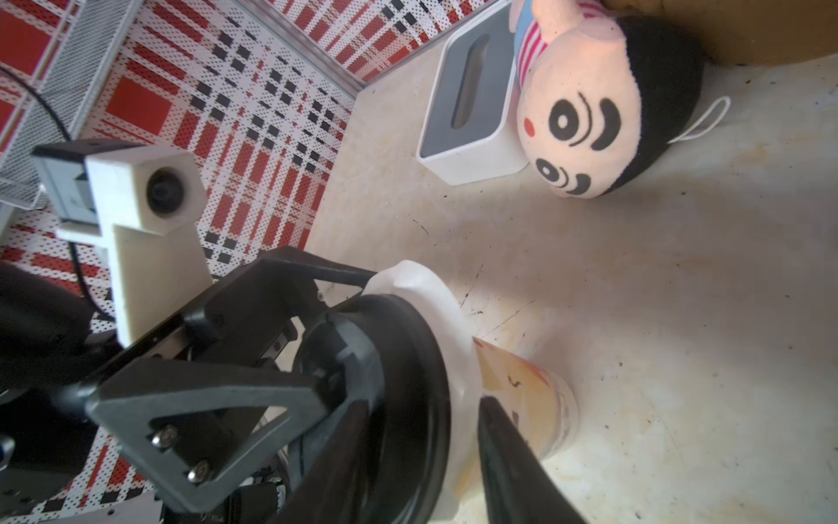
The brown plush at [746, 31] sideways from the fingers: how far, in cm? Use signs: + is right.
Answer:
19.0
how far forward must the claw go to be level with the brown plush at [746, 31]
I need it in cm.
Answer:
15.0
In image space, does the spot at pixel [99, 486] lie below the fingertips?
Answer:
yes
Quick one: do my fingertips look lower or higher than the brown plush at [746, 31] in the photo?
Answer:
lower
